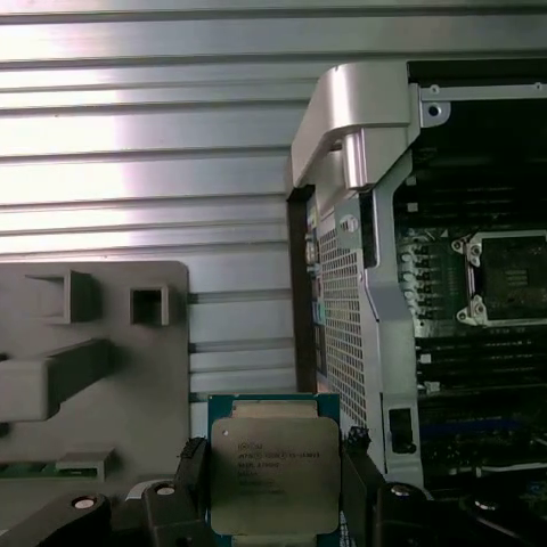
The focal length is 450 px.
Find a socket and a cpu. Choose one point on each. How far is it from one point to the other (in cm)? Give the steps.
Socket: pixel (513, 278), depth ≈ 35.7 cm
Cpu: pixel (276, 472), depth ≈ 14.9 cm
Difference in the image plane ≈ 21.3 cm
Depth difference = 35.7 − 14.9 = 20.8 cm
Distance = √(difference in the image plane² + depth difference²) = √(21.3² + 20.8²) = 29.8 cm
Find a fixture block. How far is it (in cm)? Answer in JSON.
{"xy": [33, 376], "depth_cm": 21.8}
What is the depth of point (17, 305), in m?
0.355
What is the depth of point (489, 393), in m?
0.353
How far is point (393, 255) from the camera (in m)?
0.218
